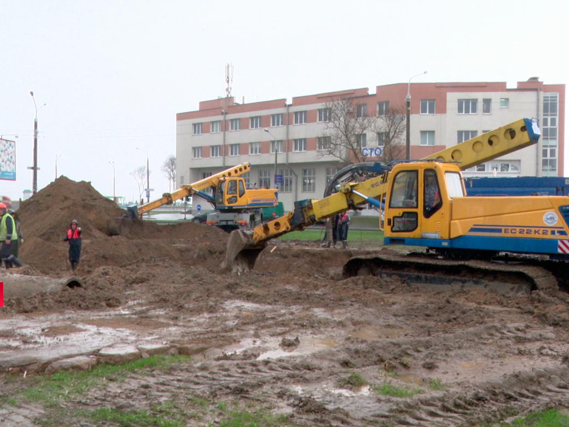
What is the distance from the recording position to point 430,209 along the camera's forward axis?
12.6 m

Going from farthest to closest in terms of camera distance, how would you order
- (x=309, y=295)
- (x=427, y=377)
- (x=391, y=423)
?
(x=309, y=295), (x=427, y=377), (x=391, y=423)

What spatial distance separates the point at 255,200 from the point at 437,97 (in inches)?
1067

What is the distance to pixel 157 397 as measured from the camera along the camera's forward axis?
18.6 ft

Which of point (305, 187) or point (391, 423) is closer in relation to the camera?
point (391, 423)

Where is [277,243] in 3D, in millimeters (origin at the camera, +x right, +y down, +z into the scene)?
(-249, 1144, 24297)

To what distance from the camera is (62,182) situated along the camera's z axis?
28287 millimetres

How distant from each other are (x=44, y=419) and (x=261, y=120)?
6023 centimetres

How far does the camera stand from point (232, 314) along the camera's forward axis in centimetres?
1022

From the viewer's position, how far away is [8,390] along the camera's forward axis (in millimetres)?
6021

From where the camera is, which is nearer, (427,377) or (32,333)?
(427,377)

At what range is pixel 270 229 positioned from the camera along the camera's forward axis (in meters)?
15.0

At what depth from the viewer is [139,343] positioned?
25.6ft

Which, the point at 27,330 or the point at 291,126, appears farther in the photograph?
the point at 291,126

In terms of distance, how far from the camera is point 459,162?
43.9ft

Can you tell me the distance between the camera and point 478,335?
27.3 ft

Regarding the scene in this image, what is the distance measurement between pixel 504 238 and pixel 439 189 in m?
1.54

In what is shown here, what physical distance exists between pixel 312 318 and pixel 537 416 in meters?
4.90

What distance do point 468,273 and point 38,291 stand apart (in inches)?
318

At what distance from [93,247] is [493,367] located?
15.4m

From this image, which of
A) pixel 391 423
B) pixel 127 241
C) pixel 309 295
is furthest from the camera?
pixel 127 241

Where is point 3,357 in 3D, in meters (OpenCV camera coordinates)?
(-3.07, 1.57, 6.92)

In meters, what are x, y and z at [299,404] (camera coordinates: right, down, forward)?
(0.13, 1.63, 5.42)
